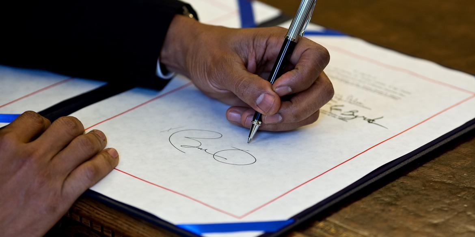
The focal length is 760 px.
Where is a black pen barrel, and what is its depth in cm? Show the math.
Pixel: (279, 66)
Opposite edges: (255, 119), (291, 41)
Apparent size = sqrt((291 - 255)^2 + (119 - 41)^2) = 86 px
True size: about 6.4 cm
Depth = focal length * true size / apparent size = 760 * 6.4 / 86 = 56.6 cm
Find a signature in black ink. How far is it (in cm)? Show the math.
Pixel: (218, 156)
Opposite edges: (170, 135), (255, 161)
Apparent size = sqrt((255 - 170)^2 + (161 - 135)^2) = 89 px
True size: about 6.3 cm
Depth = focal length * true size / apparent size = 760 * 6.3 / 89 = 53.8 cm
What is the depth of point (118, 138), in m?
0.54
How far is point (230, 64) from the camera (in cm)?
56.8
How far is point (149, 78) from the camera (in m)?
0.61
